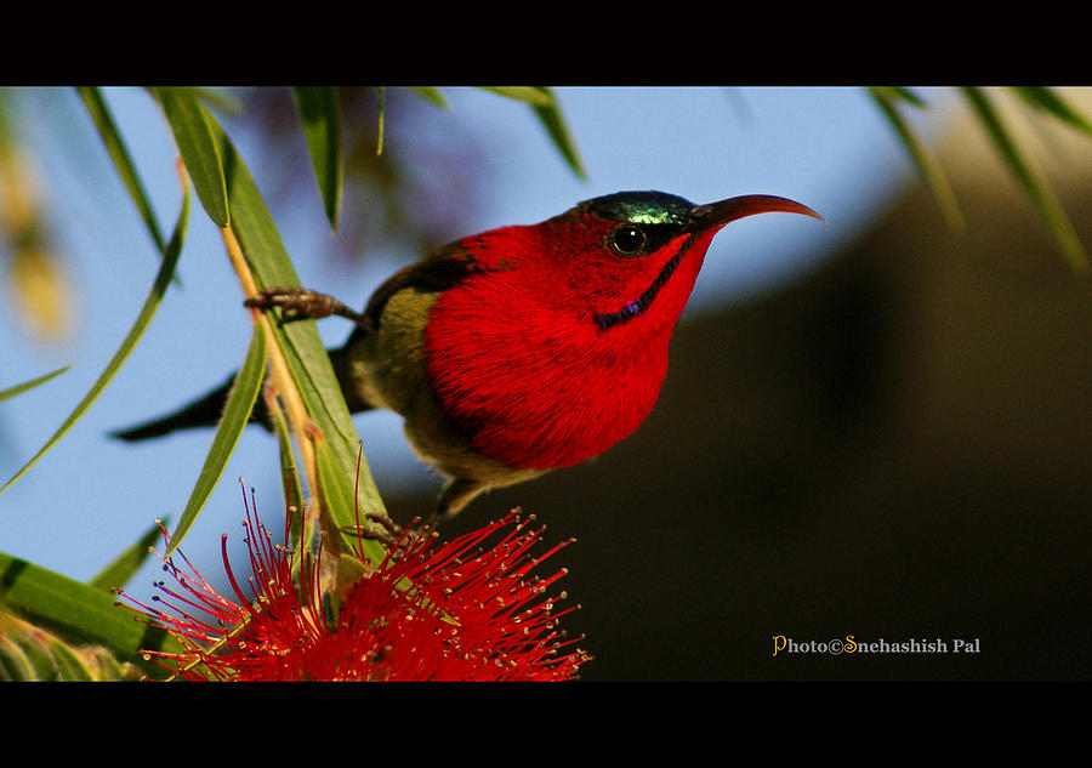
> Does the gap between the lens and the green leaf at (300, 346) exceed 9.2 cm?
Yes
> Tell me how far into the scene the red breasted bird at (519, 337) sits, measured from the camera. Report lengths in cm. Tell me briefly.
18.8 cm or so.
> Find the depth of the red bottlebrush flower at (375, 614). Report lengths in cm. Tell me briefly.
Roughly 16.7 cm.
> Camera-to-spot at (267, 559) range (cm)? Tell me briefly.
16.6 cm.
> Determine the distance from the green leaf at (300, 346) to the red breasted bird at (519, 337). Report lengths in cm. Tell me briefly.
Somewhere around 3.1 cm.
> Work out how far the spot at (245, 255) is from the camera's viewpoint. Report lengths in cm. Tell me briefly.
Somewhere near 18.2 cm.
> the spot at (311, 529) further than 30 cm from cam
No
